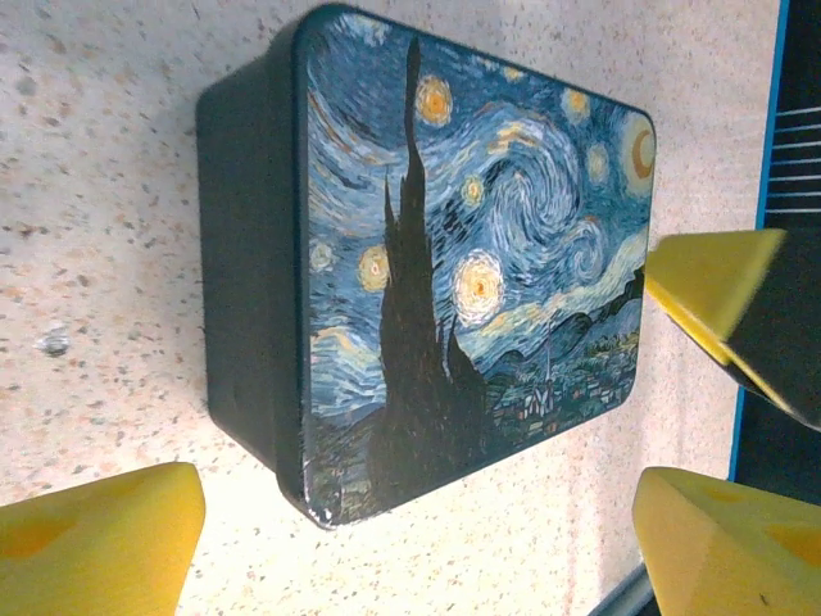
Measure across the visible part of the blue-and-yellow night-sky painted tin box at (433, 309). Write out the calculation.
Real span ≈ 12.6 cm
Edges: (422, 34), (440, 484)
Span in pixels = √((440 − 422)² + (484 − 34)²) = 450 px
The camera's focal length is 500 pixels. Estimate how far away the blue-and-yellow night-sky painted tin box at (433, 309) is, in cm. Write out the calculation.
Distance = focal length × real span / span in pixels = 500 × 12.6 / 450 = 14.0 cm
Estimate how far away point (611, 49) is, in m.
0.319
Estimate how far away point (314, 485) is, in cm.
12.2
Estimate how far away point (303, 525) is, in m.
0.211
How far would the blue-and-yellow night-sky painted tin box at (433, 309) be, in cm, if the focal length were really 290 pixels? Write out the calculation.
Distance = focal length × real span / span in pixels = 290 × 12.6 / 450 = 8.1 cm
